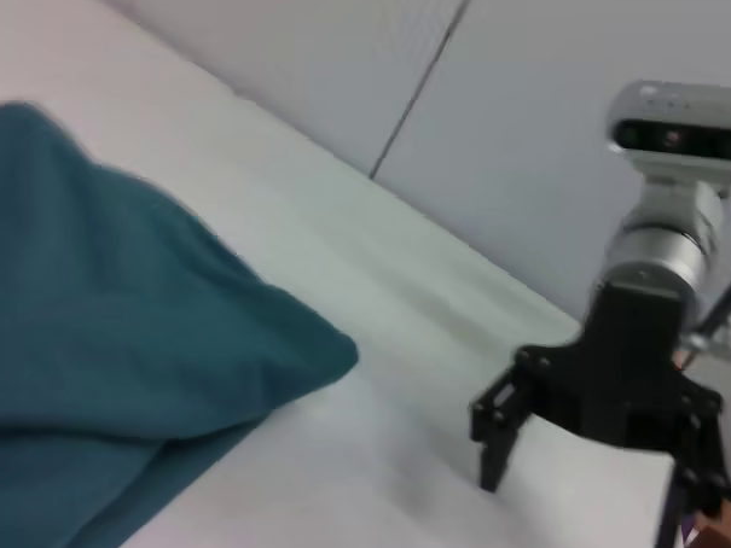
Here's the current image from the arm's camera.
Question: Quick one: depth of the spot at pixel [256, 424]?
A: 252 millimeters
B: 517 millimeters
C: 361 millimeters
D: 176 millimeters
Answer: C

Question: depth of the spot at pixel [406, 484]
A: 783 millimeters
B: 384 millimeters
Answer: B

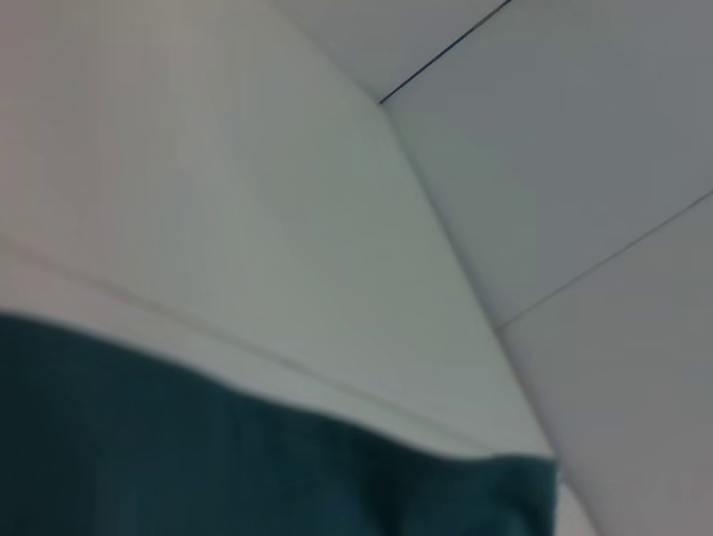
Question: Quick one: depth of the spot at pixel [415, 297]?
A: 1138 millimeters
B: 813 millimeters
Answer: B

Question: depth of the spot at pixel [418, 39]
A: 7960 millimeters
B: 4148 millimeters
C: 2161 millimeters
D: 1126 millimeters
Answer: D

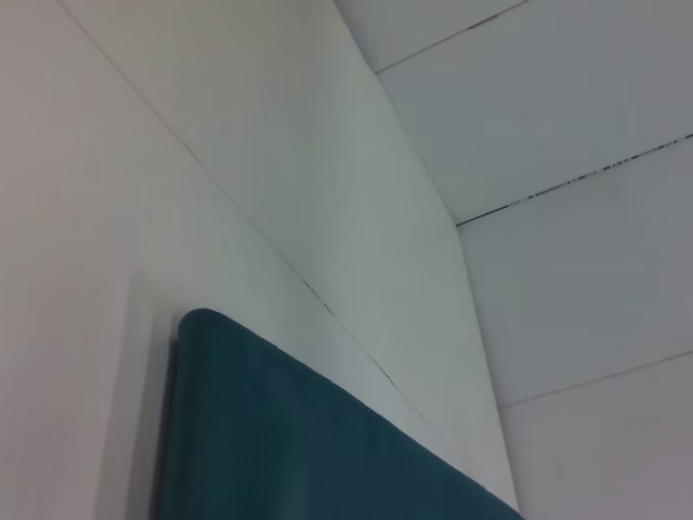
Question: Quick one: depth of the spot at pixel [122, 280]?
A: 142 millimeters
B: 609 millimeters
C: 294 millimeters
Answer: C

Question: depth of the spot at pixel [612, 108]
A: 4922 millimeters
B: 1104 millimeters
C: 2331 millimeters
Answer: B

